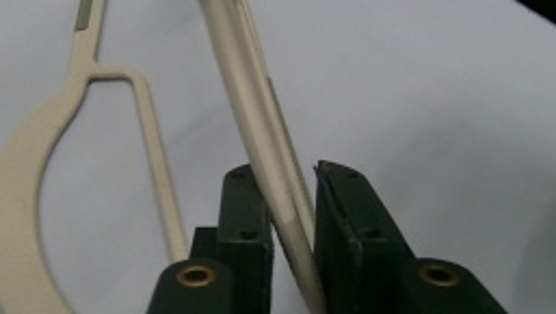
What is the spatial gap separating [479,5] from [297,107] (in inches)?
7.98

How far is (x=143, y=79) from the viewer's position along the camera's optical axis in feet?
0.717

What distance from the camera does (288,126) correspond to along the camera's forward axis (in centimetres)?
23.0

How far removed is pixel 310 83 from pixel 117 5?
110 mm

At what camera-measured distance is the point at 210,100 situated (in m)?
0.226

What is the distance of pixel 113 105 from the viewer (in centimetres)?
20.6

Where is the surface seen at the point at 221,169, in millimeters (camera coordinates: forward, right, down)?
(204, -25, 6)

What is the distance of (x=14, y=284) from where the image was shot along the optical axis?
14.9 centimetres

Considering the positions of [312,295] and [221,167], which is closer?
[312,295]

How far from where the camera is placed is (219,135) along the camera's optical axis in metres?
0.215

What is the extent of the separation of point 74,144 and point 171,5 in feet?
0.351

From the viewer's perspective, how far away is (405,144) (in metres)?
0.249

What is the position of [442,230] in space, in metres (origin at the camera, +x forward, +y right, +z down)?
(0.222, 0.075, 0.034)

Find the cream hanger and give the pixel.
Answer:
(260, 133)

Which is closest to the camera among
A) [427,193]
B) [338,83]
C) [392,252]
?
[392,252]

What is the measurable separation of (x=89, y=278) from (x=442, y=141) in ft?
0.622

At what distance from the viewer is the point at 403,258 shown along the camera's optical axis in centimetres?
7.8

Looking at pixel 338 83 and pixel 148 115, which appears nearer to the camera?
pixel 148 115
